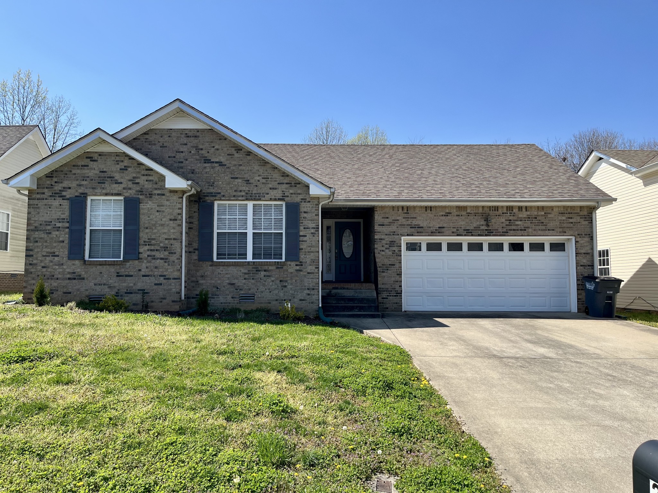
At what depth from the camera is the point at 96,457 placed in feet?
10.2

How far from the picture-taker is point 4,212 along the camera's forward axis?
14961 mm

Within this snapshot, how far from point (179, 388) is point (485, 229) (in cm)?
1017

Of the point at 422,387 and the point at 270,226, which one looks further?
the point at 270,226

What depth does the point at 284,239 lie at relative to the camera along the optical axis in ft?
34.6

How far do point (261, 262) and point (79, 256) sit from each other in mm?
4388

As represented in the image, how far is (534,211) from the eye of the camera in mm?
12078

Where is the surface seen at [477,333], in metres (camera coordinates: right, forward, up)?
(3.23, 8.54, -1.90)

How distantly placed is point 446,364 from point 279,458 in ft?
12.4

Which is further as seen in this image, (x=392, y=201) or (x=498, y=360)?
(x=392, y=201)

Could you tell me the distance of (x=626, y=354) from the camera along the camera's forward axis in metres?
7.08

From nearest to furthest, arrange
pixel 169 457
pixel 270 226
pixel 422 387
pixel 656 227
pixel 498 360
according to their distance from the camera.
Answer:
pixel 169 457
pixel 422 387
pixel 498 360
pixel 270 226
pixel 656 227

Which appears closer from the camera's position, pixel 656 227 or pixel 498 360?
pixel 498 360

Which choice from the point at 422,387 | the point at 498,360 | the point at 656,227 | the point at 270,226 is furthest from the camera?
the point at 656,227

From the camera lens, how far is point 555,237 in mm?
12047

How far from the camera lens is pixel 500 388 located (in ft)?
17.1

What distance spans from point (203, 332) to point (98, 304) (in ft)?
12.8

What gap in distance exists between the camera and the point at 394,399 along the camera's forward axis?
4523mm

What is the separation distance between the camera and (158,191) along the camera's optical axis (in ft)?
32.3

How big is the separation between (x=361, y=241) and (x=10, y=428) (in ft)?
37.2

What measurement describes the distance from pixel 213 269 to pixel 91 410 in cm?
669

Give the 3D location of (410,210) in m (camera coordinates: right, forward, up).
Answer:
(2.49, 12.04, 1.12)

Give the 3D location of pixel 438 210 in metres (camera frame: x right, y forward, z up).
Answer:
(3.33, 12.02, 1.10)
